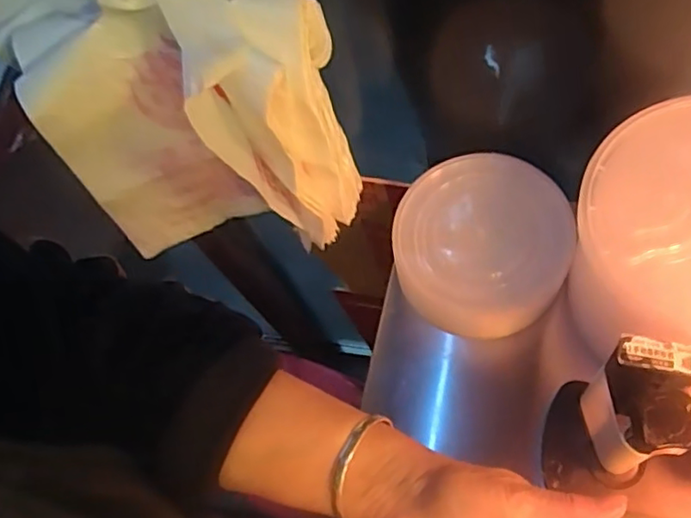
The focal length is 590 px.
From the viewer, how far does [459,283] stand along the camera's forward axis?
559mm

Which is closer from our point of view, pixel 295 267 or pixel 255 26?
pixel 255 26

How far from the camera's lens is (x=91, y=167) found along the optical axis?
53.7cm

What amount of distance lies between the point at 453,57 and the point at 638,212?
29.3cm

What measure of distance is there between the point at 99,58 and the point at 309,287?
61.7 cm

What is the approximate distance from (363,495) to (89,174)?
36.8 cm

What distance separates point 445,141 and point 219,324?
0.46m

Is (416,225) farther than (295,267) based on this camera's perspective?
No

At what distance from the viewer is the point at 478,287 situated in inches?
21.67

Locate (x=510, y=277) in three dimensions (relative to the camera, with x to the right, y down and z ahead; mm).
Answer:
(155, 17, 539)

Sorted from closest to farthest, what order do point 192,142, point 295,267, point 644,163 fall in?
point 644,163 < point 192,142 < point 295,267

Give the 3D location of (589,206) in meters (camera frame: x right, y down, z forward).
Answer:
(0.190, -0.042, 0.445)

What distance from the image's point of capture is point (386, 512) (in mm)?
290

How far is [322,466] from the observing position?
0.30 meters

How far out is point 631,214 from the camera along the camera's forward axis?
0.43 metres

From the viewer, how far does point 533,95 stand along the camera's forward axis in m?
0.66

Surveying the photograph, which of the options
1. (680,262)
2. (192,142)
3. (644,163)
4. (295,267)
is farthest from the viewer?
(295,267)

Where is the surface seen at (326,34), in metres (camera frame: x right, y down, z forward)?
(-0.008, -0.168, 0.500)

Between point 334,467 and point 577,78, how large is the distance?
1.697 ft

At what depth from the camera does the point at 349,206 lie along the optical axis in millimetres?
594

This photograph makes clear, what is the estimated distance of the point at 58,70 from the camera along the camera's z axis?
19.20 inches

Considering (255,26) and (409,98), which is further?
(409,98)

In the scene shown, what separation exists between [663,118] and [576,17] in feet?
0.56
